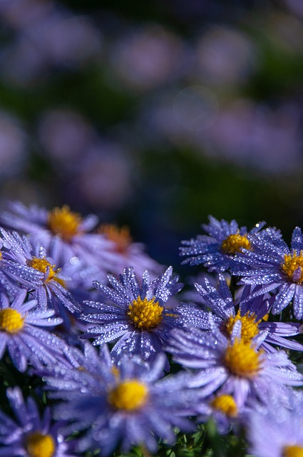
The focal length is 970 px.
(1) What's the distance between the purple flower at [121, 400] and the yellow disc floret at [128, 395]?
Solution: 2 millimetres
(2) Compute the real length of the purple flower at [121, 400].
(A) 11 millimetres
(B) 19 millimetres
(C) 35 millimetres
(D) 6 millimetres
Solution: (C)
